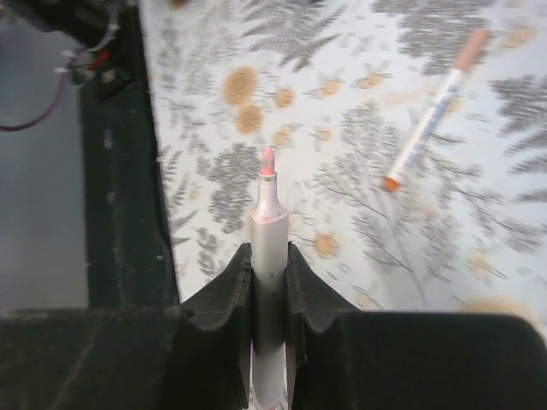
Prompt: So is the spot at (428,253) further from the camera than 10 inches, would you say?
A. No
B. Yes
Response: A. No

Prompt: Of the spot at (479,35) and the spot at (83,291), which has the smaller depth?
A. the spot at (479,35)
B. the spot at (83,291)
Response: A. the spot at (479,35)

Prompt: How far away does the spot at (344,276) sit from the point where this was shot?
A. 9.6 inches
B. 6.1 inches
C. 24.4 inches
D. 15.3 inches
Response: A. 9.6 inches

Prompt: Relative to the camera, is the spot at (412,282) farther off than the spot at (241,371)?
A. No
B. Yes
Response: B. Yes

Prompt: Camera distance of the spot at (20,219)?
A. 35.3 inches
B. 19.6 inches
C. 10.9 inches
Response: B. 19.6 inches

